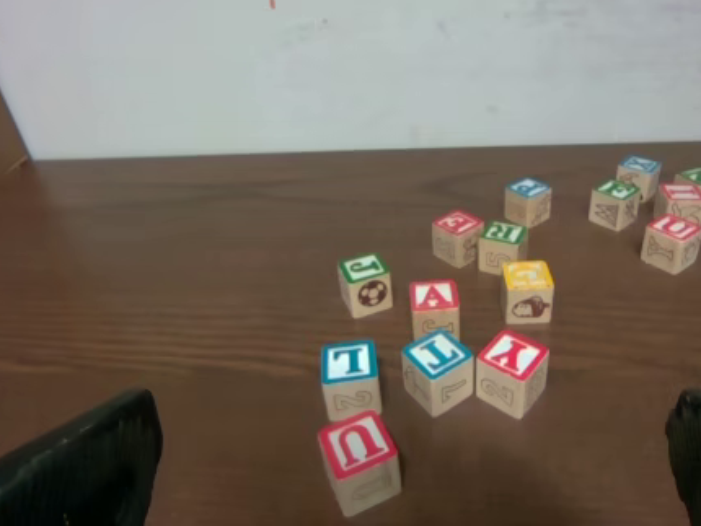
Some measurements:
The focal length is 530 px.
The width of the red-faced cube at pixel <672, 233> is 3.8 cm.
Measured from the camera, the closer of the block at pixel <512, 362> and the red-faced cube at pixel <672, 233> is the block.
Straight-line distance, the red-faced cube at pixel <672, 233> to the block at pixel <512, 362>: 17.8 cm.
